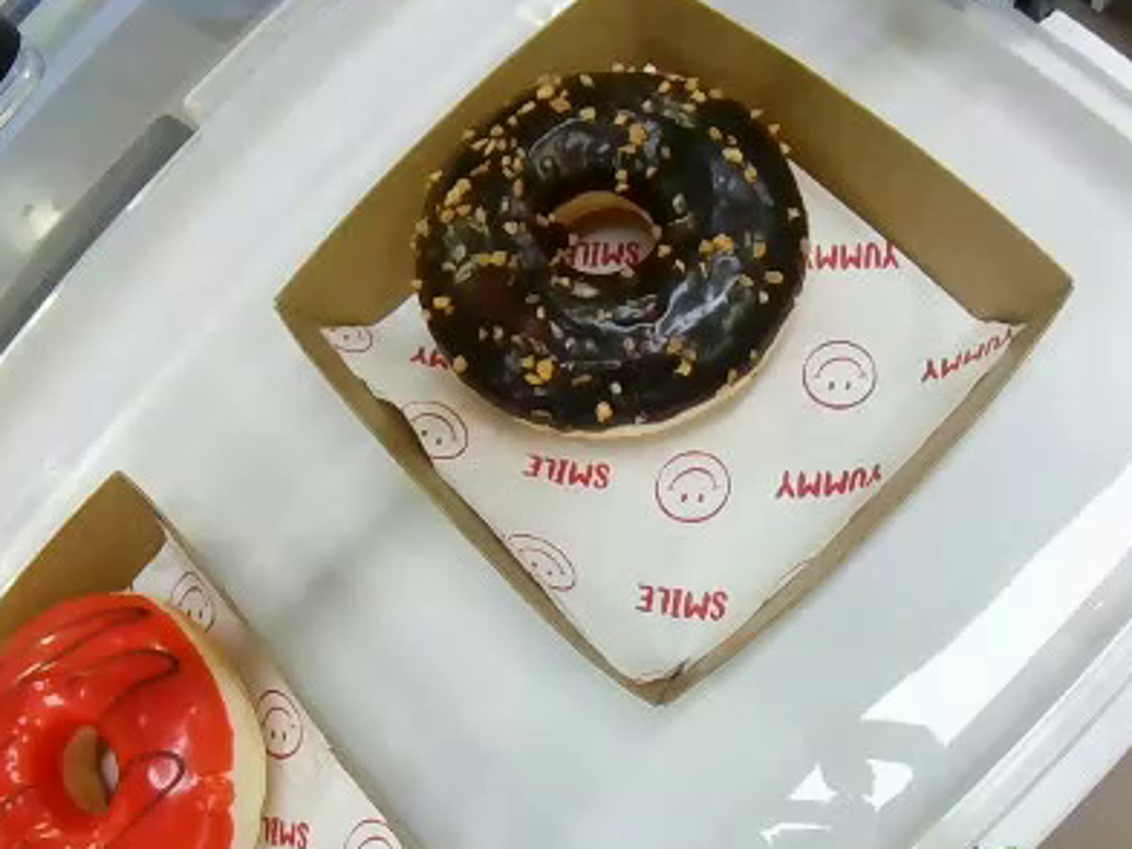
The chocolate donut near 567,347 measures 9 centimetres across.
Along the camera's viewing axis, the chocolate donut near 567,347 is 24 centimetres out.
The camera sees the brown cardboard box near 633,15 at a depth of 26 centimetres.
